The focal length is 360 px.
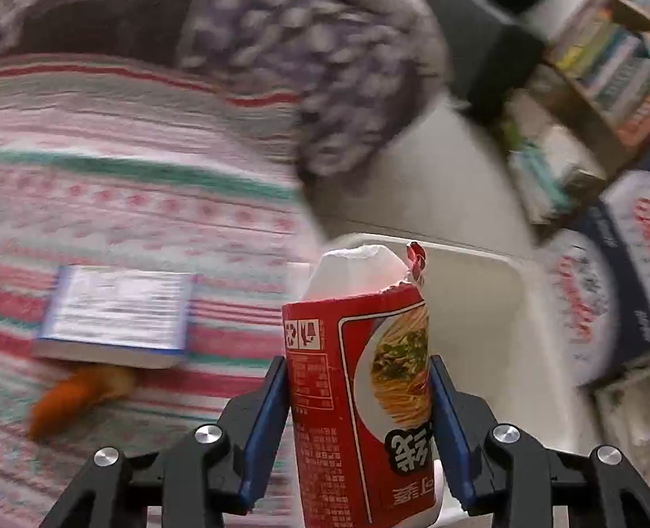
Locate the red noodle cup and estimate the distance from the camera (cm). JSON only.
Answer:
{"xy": [365, 405], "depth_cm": 9.3}

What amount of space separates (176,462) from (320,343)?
51mm

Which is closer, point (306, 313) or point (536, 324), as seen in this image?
point (306, 313)

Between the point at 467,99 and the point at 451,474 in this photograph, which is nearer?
the point at 451,474

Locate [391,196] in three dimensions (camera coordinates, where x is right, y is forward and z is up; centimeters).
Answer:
(13.8, 73.7, 14.4)

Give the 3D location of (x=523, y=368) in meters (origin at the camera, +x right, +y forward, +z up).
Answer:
(0.198, 0.308, -0.104)

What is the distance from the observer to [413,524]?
0.09 metres

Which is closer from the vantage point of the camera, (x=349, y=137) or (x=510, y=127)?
(x=349, y=137)

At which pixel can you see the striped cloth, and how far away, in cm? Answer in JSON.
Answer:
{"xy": [76, 197], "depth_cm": 22.4}

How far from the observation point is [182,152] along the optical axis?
278mm

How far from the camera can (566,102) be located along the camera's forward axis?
778 mm

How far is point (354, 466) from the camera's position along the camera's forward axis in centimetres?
9.0

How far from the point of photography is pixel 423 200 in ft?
2.51

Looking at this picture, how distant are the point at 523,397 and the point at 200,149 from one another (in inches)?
15.19

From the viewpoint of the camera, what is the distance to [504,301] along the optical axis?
1.111 feet

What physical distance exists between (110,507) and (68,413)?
143mm

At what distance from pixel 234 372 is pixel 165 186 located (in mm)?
151

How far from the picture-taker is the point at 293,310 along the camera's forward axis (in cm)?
10.5

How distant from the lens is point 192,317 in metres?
0.21
